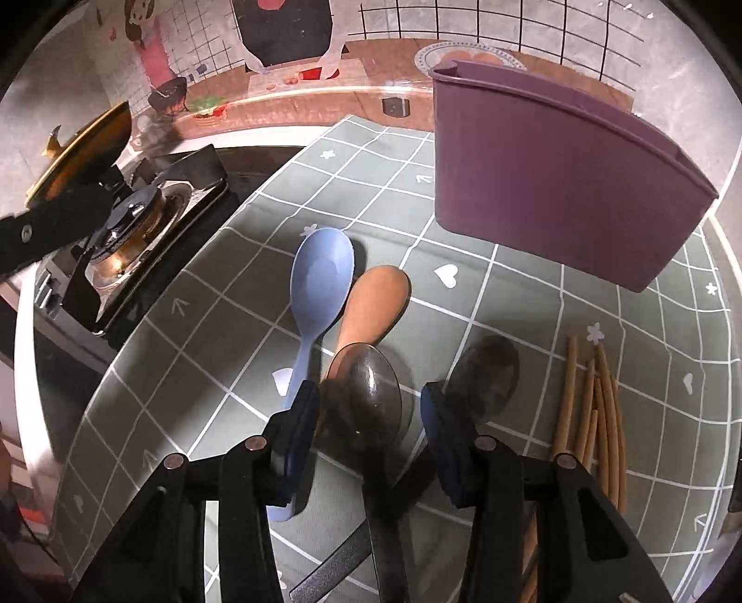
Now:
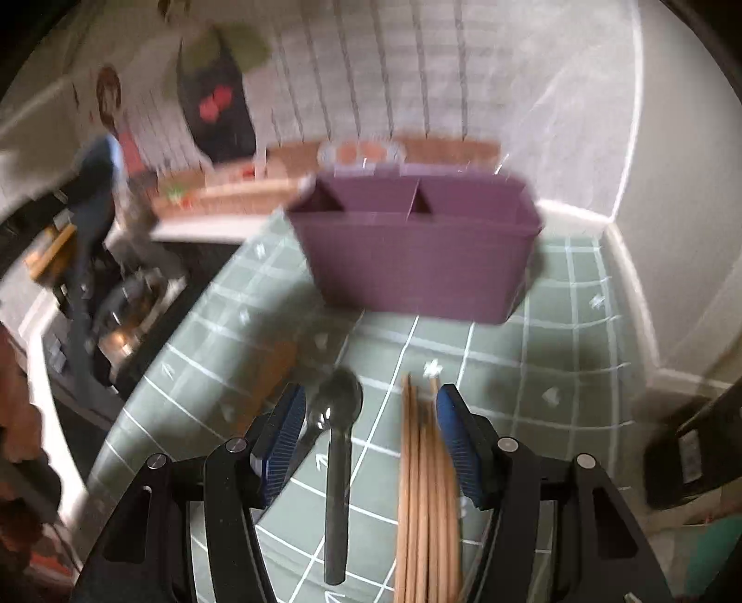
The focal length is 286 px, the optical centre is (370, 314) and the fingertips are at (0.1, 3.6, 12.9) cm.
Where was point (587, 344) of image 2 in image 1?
[709, 334]
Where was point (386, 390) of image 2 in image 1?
[548, 354]
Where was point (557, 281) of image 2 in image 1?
[676, 261]
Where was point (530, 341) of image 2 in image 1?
[666, 320]
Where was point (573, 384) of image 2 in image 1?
[702, 374]
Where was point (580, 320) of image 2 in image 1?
[699, 306]
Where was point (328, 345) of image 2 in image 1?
[459, 282]
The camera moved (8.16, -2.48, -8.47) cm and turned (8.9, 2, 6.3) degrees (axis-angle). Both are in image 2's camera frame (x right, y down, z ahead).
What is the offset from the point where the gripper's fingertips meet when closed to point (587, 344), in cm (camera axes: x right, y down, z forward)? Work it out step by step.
Match in image 1: (709, 334)
Lens distortion: too large to triangulate
Depth by eye: about 19.2 cm
Right of the camera: about 18.6 cm
Down from the camera: about 2.6 cm
Offset = (right, down, depth) - fingertips = (18.6, 2.6, 19.2) - (0.1, 3.6, 12.9) = (18.5, -1.0, 6.3) cm
Between the fingers? no
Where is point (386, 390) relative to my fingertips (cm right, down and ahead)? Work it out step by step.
Match in image 1: (548, 354)
Lens distortion: too large to triangulate
Depth by eye: about 21.3 cm
Right of the camera: about 1.3 cm
Down from the camera: about 5.8 cm
Offset = (right, down, depth) - fingertips = (1.3, 5.8, 21.3) - (0.1, 3.6, 12.9) = (1.2, 2.2, 8.4) cm
Between the fingers? no
